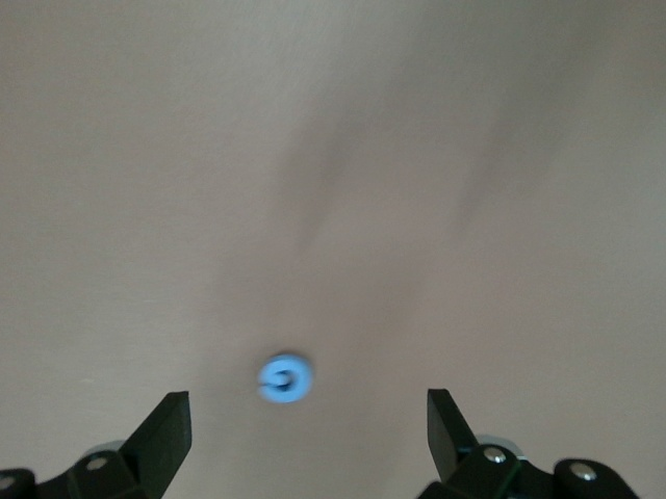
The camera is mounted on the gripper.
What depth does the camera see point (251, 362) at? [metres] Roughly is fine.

Looks like 0.27 m.

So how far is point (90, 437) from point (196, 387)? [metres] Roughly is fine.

roughly 0.08 m

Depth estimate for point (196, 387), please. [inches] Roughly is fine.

I'd estimate 11 in.

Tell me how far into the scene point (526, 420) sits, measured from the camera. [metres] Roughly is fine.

Close to 0.30 m.

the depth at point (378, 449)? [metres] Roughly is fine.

That's 0.29 m.

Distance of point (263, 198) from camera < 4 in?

no

